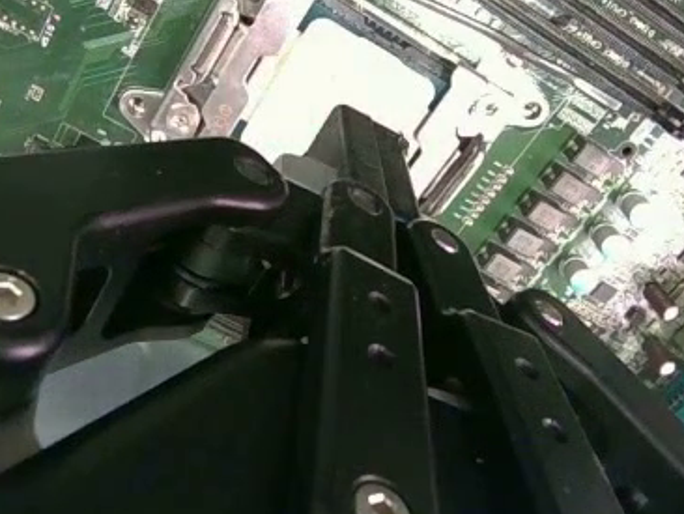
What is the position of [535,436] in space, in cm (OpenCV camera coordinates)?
(2.2, 2.0, 8.7)

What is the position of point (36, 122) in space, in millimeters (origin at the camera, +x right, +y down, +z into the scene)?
(-87, -38, 204)

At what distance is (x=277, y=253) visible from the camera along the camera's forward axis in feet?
0.374

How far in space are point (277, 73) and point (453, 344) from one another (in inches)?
4.33

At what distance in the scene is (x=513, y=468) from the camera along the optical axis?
8.5cm

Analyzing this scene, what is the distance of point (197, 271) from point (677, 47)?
0.512 ft

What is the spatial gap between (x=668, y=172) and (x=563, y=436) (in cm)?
15.7

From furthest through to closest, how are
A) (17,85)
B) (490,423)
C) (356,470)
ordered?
1. (17,85)
2. (490,423)
3. (356,470)

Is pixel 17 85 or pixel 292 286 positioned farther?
pixel 17 85

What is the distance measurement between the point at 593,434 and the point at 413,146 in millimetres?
111

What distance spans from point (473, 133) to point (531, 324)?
0.323ft

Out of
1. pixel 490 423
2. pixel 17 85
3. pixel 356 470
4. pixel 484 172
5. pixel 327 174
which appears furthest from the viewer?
pixel 484 172

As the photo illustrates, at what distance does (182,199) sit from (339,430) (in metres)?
0.042

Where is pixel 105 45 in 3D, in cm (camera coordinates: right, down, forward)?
(-6.4, -5.7, 19.3)

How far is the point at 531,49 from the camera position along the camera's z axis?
19.9 centimetres

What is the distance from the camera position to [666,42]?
0.199m

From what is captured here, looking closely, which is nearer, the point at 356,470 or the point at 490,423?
the point at 356,470

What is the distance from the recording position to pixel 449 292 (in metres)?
0.116

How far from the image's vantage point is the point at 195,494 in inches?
2.70

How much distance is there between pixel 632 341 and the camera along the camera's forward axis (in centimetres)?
25.5

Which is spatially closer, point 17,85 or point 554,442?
point 554,442

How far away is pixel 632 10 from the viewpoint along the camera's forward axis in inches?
7.65

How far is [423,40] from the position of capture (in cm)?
19.4
